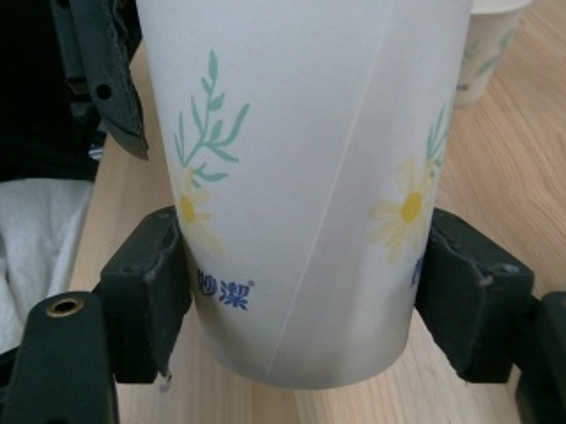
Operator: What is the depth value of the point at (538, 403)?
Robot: About 63 millimetres.
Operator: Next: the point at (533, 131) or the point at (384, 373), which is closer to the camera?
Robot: The point at (384, 373).
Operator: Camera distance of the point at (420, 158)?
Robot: About 66 millimetres.
